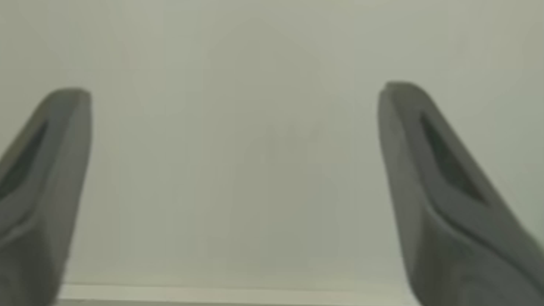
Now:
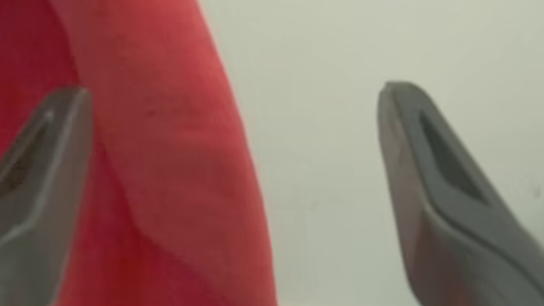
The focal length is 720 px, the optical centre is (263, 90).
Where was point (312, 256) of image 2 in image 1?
[301, 213]
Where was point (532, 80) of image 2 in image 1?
out of view
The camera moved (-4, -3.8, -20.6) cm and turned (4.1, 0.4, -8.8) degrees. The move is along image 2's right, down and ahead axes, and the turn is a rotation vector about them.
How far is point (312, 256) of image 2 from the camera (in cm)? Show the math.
Match in image 1: (301, 213)
Lens distortion: small
With the camera's turn undone = (301, 213) rotated by (-4.1, -0.4, 8.8) degrees = (273, 271)
Shift in x = 273 - 312 = -39 px
Pixels from centre = 273 - 263 = 10 px
Depth = (focal length · move right - pixels from centre · move ahead) / shift = (720 · (-4) - 10 · (-20.6)) / (-39) = (-2880 - (-206)) / (-39) = -2674 / (-39) = 68.6 cm
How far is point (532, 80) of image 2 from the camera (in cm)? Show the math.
Match in image 1: out of view, so can't triangulate
Depth ≈ 57.7 cm
